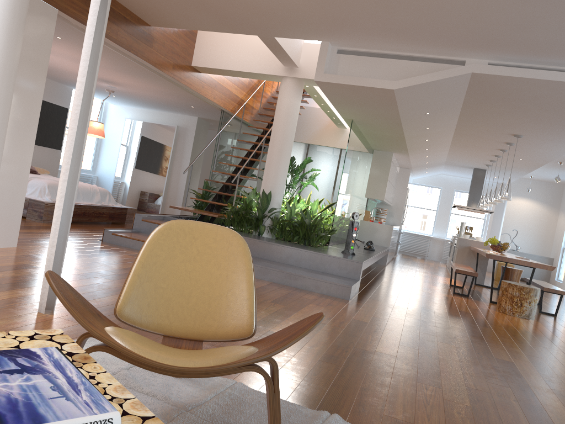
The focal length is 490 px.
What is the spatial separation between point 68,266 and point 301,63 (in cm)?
403

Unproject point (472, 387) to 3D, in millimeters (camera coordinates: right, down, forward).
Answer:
(1152, 1062, 2966)

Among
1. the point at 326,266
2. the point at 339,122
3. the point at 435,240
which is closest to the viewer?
the point at 326,266

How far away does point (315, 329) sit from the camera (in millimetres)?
3656

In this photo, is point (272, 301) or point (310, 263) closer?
point (272, 301)

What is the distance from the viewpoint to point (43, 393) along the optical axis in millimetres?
692

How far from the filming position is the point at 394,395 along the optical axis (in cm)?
258

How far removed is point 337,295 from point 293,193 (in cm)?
503

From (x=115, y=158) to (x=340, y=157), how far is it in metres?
5.11

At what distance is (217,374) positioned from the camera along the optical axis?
5.29ft

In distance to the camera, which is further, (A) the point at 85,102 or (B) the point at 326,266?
(B) the point at 326,266

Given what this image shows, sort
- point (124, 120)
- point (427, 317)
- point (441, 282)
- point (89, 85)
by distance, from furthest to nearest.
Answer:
point (124, 120), point (441, 282), point (427, 317), point (89, 85)

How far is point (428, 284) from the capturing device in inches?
317

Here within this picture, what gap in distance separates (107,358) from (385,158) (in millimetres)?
8319

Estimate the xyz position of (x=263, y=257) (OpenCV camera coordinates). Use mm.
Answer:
(-235, 561, 6035)

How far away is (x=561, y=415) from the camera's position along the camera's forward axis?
108 inches

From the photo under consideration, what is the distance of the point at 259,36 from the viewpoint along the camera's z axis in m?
5.62

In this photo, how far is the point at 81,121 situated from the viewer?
9.54 feet

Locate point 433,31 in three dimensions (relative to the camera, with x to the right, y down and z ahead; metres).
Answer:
(1.41, -1.68, 4.56)

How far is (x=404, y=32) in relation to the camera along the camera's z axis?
15.5 ft

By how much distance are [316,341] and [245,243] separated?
144cm

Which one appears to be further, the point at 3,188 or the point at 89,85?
the point at 3,188

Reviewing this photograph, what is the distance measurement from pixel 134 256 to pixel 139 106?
6173mm
